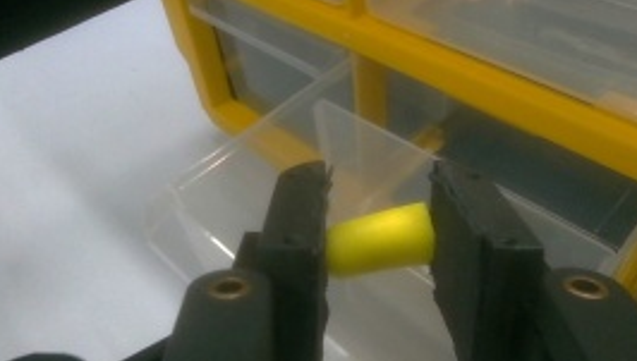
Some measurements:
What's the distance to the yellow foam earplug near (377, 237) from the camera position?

0.084 meters.

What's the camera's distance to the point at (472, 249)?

0.073 meters.

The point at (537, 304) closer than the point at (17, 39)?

Yep.

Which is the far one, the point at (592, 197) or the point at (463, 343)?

The point at (592, 197).

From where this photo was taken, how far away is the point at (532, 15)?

0.148 meters.

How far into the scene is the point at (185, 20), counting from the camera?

0.287 meters.

